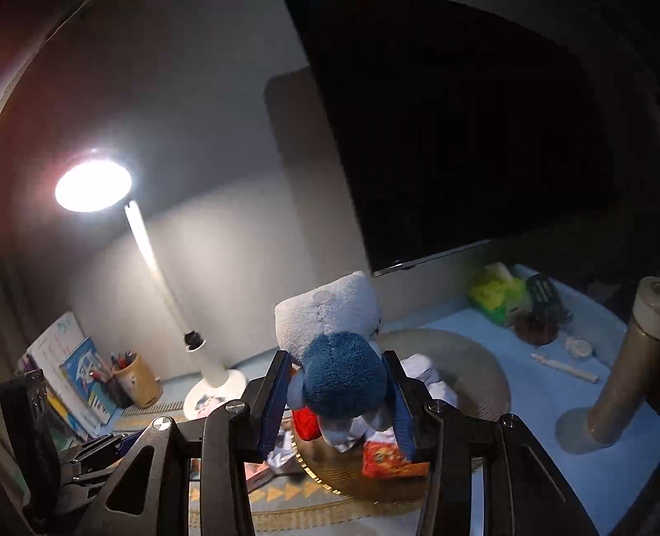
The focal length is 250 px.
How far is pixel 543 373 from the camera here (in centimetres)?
28.1

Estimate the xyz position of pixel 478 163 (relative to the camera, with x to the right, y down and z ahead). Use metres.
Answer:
(0.245, -0.215, 0.337)

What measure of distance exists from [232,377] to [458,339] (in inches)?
17.41

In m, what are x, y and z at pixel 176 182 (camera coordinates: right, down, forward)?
(-0.303, -0.211, 0.390)

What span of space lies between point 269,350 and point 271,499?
33.9 cm

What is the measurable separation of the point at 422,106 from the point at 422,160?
0.094m

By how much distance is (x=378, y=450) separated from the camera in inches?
9.45

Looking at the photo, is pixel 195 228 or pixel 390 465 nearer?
pixel 390 465

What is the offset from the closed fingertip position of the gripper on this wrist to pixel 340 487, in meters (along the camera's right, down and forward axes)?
(0.007, 0.167, 0.076)

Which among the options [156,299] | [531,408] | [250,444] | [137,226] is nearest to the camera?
[250,444]

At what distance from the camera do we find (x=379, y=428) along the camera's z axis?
10.3 centimetres

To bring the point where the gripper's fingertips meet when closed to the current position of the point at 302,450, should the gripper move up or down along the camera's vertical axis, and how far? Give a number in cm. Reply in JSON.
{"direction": "down", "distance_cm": 14.7}

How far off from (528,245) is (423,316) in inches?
14.42

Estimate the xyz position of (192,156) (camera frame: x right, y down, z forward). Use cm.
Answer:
(-26.7, -25.7, 37.7)

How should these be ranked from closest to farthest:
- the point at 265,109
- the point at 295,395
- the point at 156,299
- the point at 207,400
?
the point at 295,395
the point at 265,109
the point at 207,400
the point at 156,299

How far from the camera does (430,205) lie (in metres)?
0.362

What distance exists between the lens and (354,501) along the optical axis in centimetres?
22.2

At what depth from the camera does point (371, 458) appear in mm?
237

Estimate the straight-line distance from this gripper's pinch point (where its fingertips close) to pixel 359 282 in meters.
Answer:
0.043

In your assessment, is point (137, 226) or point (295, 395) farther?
point (137, 226)

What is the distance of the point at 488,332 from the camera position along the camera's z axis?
420 millimetres

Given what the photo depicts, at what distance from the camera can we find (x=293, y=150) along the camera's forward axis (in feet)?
1.324

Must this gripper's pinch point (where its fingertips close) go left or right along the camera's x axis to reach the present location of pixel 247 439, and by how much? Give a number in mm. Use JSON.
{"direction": "left", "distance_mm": 27}

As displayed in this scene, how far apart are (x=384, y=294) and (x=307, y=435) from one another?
0.394 metres

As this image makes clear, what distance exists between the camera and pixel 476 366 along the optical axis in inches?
11.48

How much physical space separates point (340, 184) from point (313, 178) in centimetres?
5.0
